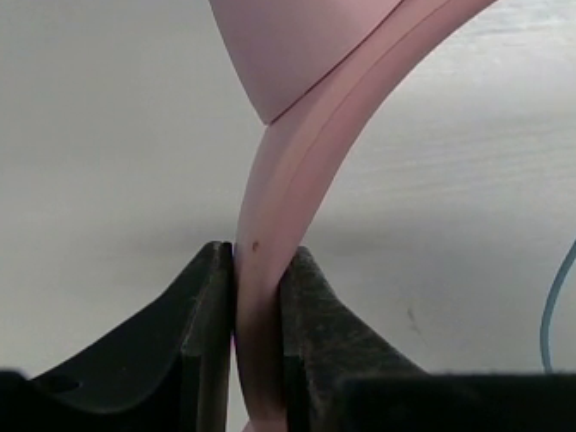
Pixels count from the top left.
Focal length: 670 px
Please estimate how far the spot at pixel (279, 42) lies from the spot at pixel (200, 135). (Unit: m)

Approximately 0.231 m.

How far away does the spot at pixel (279, 42) sit from the point where this was shot (m)?

Its depth is about 0.111 m.

As seen in the photo, which lies farther from the camera: the spot at pixel (200, 135) or the spot at pixel (117, 365)?

Farther: the spot at pixel (200, 135)

Please compare the spot at pixel (262, 391) and the spot at pixel (508, 357) and say which is nearer to the camera.

The nearer one is the spot at pixel (262, 391).

Not the pixel distance, the real one: how far is the spot at pixel (262, 391) from the spot at pixel (520, 222) (m)?

Just about 0.246 m.

